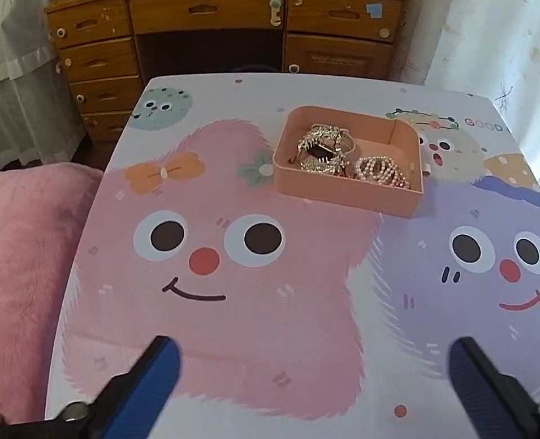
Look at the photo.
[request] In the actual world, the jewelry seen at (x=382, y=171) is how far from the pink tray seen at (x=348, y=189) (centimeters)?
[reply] 7.5 cm
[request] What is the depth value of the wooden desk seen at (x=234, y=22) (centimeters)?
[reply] 93.1 cm
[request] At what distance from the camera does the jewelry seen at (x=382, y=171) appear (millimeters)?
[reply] 433 mm
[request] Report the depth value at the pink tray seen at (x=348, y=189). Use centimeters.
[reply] 39.2 cm
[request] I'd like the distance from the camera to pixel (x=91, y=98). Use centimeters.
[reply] 117.9 cm
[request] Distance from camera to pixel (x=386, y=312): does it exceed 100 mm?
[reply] yes
